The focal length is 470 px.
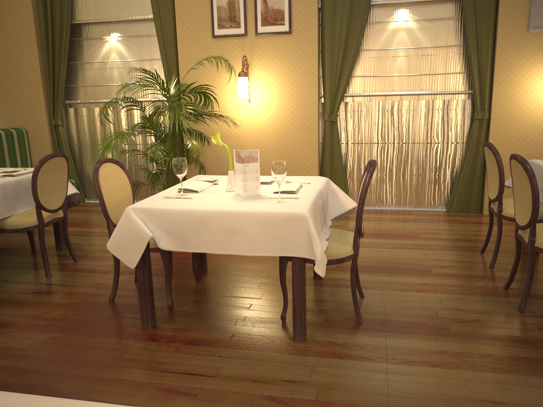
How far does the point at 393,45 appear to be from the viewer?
5.28m

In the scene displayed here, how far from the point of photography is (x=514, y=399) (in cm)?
209

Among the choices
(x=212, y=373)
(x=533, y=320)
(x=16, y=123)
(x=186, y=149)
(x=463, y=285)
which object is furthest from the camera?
(x=16, y=123)

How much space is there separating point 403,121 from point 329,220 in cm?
270

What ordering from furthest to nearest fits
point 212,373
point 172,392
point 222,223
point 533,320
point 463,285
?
point 463,285 > point 533,320 > point 222,223 > point 212,373 > point 172,392

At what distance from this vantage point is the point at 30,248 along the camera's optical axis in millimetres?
4430

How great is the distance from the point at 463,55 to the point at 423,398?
418 centimetres

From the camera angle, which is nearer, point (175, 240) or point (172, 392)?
point (172, 392)

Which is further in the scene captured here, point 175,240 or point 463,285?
point 463,285

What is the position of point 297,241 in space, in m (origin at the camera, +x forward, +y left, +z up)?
(2.47, -0.13, -0.20)

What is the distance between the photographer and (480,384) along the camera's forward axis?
2201 mm

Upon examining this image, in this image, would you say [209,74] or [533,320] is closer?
[533,320]

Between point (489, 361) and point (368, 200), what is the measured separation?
11.1 ft

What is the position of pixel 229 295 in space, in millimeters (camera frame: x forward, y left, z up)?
(3274, 292, -635)

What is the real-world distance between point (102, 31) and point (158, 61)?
0.82 meters

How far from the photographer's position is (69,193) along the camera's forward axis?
13.4 ft

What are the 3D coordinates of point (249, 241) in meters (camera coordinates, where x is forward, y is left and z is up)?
(2.50, 0.12, -0.20)

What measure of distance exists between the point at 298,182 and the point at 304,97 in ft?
7.84

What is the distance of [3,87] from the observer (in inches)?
237

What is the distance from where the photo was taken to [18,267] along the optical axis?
3.93 m

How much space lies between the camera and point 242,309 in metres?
3.05

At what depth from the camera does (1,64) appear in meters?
5.99

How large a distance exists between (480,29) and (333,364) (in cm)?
405
